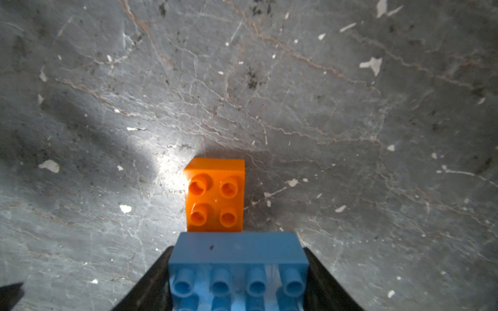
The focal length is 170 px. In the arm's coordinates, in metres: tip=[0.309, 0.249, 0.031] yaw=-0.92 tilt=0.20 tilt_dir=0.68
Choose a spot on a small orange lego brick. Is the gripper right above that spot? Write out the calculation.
Small orange lego brick: at (215, 177)
Where the gripper would land: (241, 255)
Offset right in the picture ~ -0.015 m
Offset up in the picture ~ 0.040 m
Picture right, in the arm's axes = (cos(yaw), sin(yaw)) = (cos(-0.92), sin(-0.92)) = (0.606, -0.796)
Picture up, in the arm's axes = (-sin(yaw), cos(yaw)) = (0.796, 0.606)
Move = offset right * picture right + offset up * picture up = -0.015 * (0.606, -0.796) + 0.040 * (0.796, 0.606) = (0.023, 0.036) m
Target = tip + move = (0.309, 0.249) + (0.023, 0.036) = (0.332, 0.285) m
Distance to move = sqrt(0.023**2 + 0.036**2) = 0.043 m
Lined up (within 0.02 m)? 0.043 >= 0.02, so no
